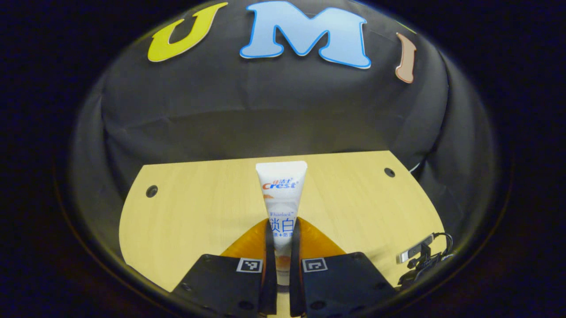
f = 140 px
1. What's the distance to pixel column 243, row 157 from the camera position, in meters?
0.484 meters
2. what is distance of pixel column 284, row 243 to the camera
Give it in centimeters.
11.1 centimeters
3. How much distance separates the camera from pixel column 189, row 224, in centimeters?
26.8 centimeters
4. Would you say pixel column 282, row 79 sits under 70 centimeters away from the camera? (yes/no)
Yes
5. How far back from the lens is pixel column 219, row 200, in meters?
0.348 meters
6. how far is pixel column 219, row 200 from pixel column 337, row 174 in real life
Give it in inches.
15.3 inches
